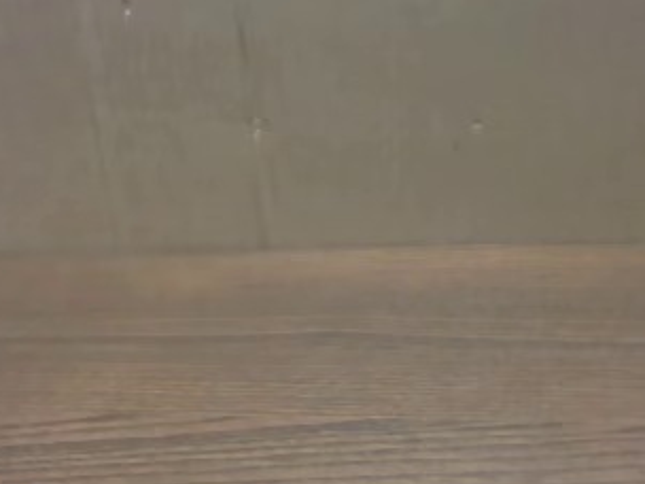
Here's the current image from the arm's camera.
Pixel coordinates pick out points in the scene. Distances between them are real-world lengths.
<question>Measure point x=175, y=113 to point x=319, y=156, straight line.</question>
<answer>13.6 cm</answer>
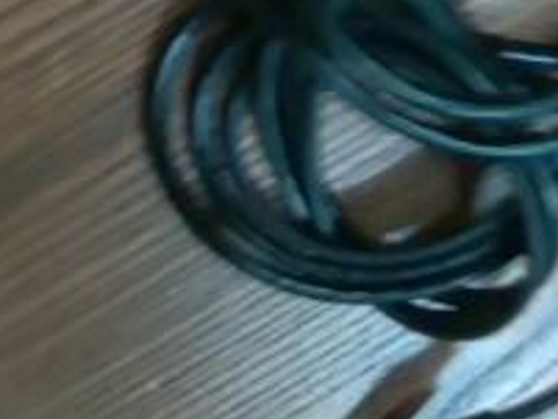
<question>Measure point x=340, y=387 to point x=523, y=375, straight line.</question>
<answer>4.7 cm</answer>
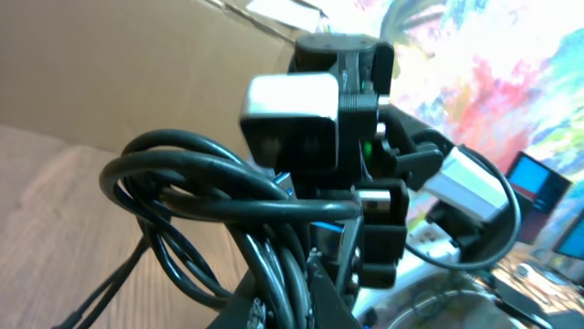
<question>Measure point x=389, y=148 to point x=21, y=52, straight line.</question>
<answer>74.4 cm</answer>
